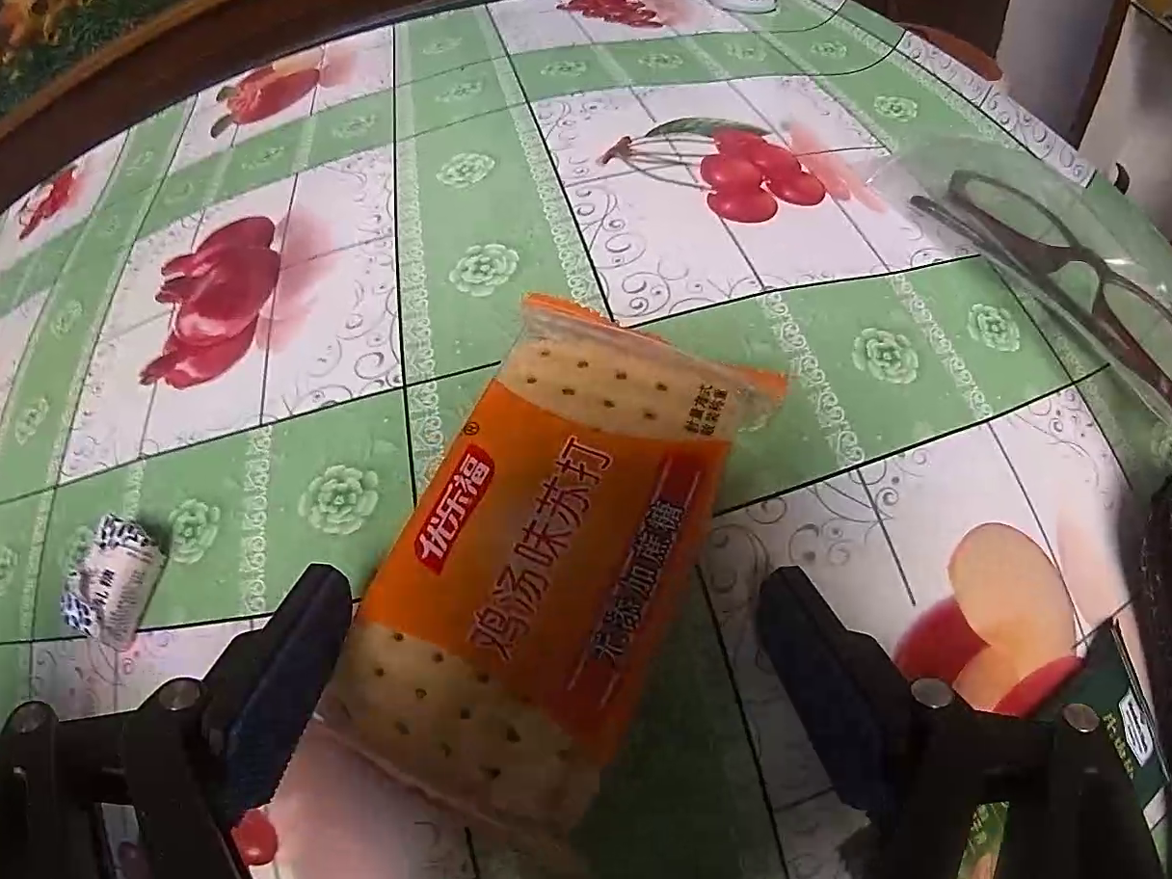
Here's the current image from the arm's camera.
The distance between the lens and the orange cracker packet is 107 mm.
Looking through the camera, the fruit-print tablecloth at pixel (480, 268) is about 182 mm away.
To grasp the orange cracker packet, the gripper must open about 55 mm.
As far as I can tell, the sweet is 118 mm from the camera.
